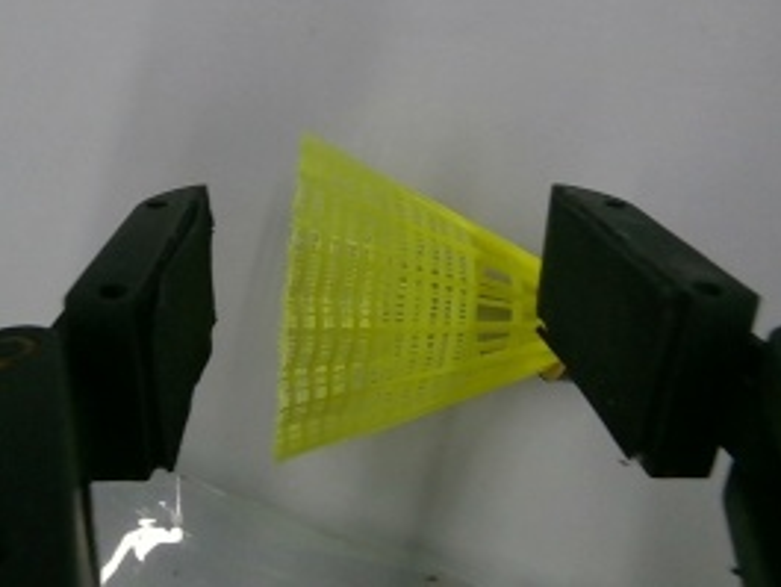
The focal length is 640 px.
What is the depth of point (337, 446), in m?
0.155
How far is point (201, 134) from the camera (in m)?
0.170
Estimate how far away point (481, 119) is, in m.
0.157
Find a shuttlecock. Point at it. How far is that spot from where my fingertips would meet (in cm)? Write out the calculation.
Where the fingertips would meet: at (393, 244), depth ~ 11.2 cm
Shuttlecock: at (390, 308), depth ~ 10.9 cm
Forward = object depth - fingertip depth = 10.9 - 11.2 = -0.3 cm
Right of the fingertips ~ -0.1 cm
Down from the fingertips ~ 1.1 cm
Distance = sqrt(forward**2 + right**2 + down**2) = sqrt((-0.3)**2 + (-0.1)**2 + 1.1**2) = 1.1 cm
